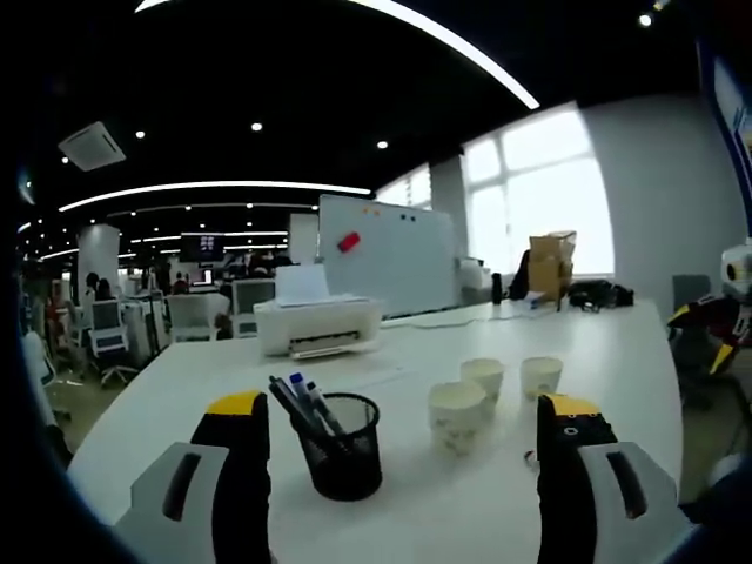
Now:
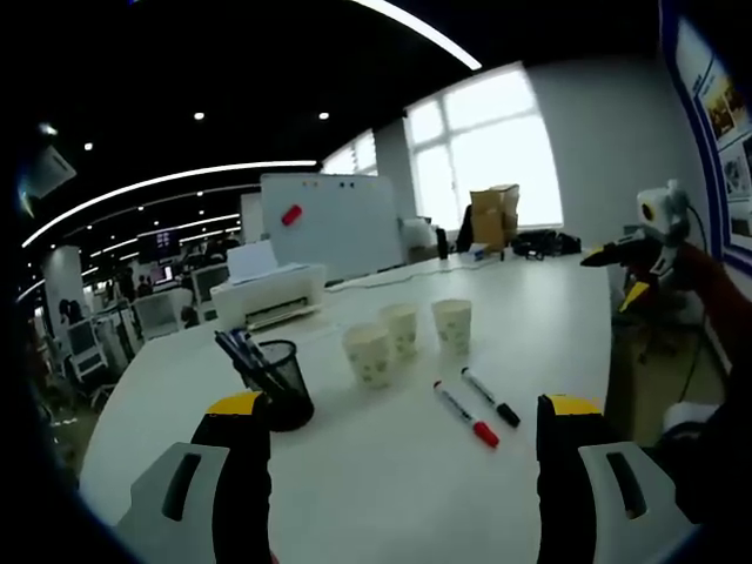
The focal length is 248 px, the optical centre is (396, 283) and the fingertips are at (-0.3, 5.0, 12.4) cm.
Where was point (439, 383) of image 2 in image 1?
[531, 453]
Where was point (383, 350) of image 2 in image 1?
[476, 417]
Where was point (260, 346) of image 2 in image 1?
[325, 398]
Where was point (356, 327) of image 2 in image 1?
[440, 386]
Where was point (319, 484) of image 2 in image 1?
out of view
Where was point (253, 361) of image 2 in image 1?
[315, 418]
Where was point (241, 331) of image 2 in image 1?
[303, 379]
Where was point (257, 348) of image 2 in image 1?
[323, 402]
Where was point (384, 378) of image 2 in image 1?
[469, 446]
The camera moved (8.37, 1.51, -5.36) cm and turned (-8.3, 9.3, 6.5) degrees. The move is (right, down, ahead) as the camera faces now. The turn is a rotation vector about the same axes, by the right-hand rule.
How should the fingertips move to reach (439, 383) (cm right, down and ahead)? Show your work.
Same point in image 1: (531, 453)
Lens distortion: too large to triangulate
Depth ≈ 31.5 cm
Right of the camera ≈ 5.9 cm
Down from the camera ≈ 13.6 cm
Offset = (right, down, depth) - fingertips = (5.9, 13.6, 31.5) - (-0.3, 5.0, 12.4) = (6.2, 8.6, 19.1) cm
Between the fingers? no
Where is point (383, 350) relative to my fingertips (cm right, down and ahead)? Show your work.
Same point in image 1: (476, 417)
Lens distortion: too large to triangulate
Depth ≈ 33.7 cm
Right of the camera ≈ -1.8 cm
Down from the camera ≈ 9.4 cm
Offset = (right, down, depth) - fingertips = (-1.8, 9.4, 33.7) - (-0.3, 5.0, 12.4) = (-1.5, 4.4, 21.3) cm
Between the fingers? no
